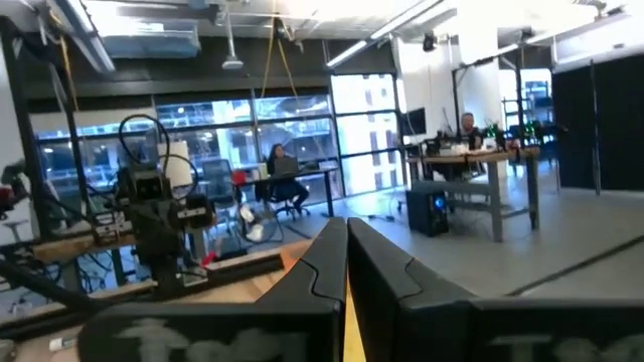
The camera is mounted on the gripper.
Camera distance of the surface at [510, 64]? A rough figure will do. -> 15 feet
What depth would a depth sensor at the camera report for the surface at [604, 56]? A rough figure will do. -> 13 feet
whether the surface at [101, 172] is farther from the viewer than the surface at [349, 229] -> yes
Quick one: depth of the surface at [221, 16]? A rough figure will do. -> 13 feet
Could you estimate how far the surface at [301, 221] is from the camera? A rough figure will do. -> 15 feet
